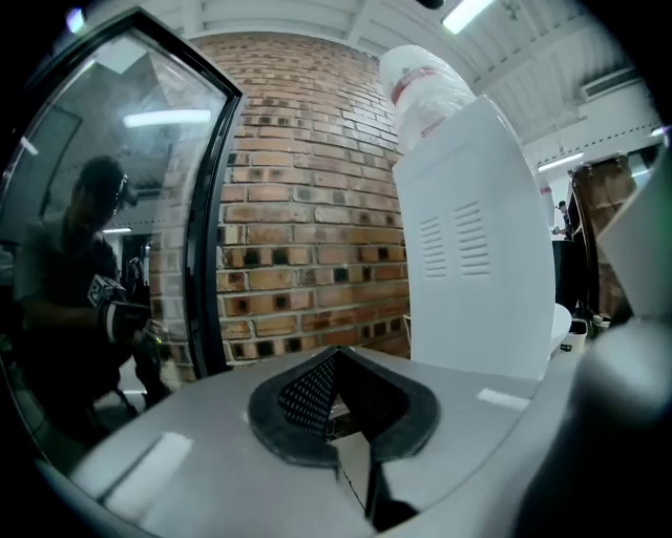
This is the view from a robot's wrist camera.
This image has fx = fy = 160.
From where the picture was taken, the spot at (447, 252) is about 0.252 m away.
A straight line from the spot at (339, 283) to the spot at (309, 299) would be 0.099 m long.
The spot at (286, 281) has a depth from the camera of 0.403 m.
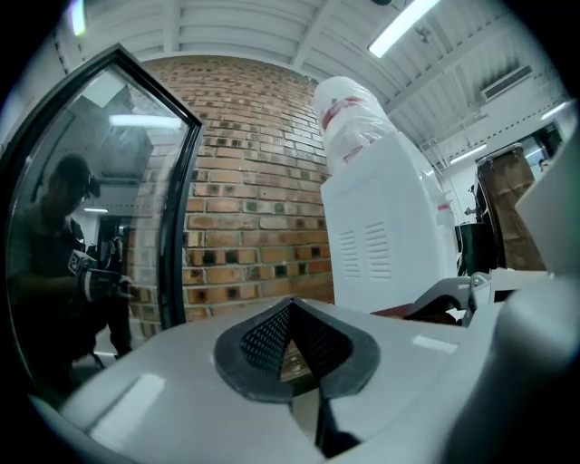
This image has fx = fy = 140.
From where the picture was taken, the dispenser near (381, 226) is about 0.246 m away.
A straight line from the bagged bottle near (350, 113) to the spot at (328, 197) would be 0.274 m long.
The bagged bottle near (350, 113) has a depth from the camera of 0.317 m.
